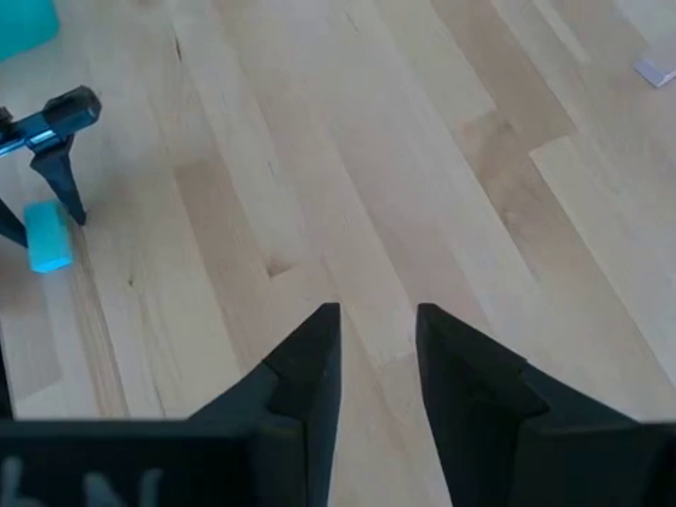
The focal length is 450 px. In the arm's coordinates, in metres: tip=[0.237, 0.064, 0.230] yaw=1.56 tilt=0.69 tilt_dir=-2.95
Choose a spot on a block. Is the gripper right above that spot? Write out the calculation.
Block: at (48, 238)
Spot straight below the gripper: (406, 375)
Offset right in the image ≈ -0.297 m
Offset up in the image ≈ 0.112 m
Image right, in the arm's axes = (cos(yaw), sin(yaw)) = (cos(1.56), sin(1.56)) = (0.011, 1.000)
Image up, in the arm's axes = (-sin(yaw), cos(yaw)) = (-1.000, 0.011)
Move = offset right × image right + offset up × image up = -0.297 × (0.011, 1.000) + 0.112 × (-1.000, 0.011) = (-0.115, -0.296) m
Target = tip + move = (0.237, 0.064) + (-0.115, -0.296) = (0.122, -0.232) m
Distance to move = √((-0.115)² + (-0.296)²) = 0.318 m
Lined up (within 0.02 m)? 0.318 ≥ 0.02, so no
